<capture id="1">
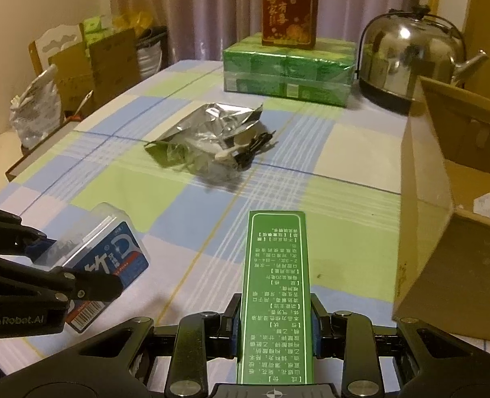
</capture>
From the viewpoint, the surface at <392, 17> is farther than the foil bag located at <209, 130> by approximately 0.075 metres.
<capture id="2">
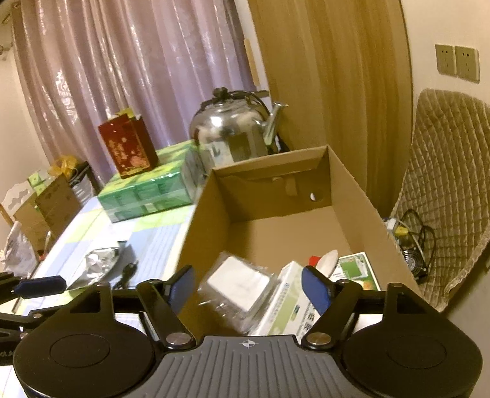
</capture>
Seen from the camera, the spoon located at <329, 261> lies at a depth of 0.268 metres.
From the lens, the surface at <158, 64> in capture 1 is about 1.551 metres away.
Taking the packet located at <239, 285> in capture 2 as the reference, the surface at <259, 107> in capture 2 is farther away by 0.312 metres.
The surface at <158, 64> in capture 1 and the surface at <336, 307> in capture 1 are 1.665 metres apart.
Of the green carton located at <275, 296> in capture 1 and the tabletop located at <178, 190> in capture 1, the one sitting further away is the tabletop.
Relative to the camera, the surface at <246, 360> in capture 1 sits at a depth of 0.098 metres.
